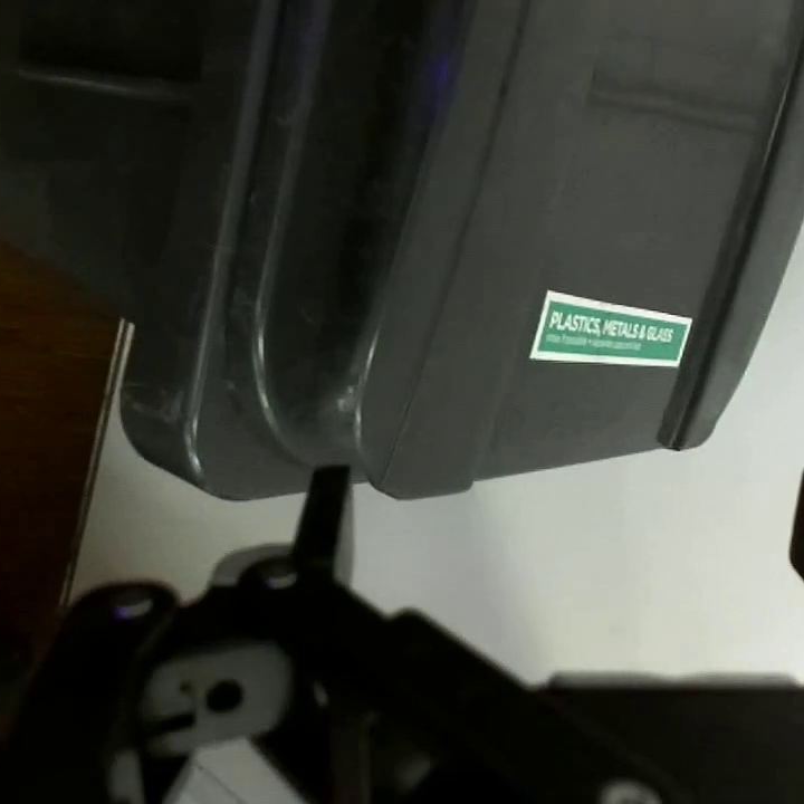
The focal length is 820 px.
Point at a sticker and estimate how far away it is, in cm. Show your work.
Position in the image: (612, 329)
Edge pixels: (605, 364), (617, 305)
Size in the image = √((617 − 605)² + (364 − 305)²) = 60 px
Physical size ≈ 3.1 cm
Depth = focal length × physical size / size in the image = 820 × 3.1 / 60 = 42.4 cm
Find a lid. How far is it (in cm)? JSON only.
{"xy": [647, 200], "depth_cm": 41.9}
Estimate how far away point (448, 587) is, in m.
0.887
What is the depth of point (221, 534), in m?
1.122
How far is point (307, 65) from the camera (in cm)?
25.8
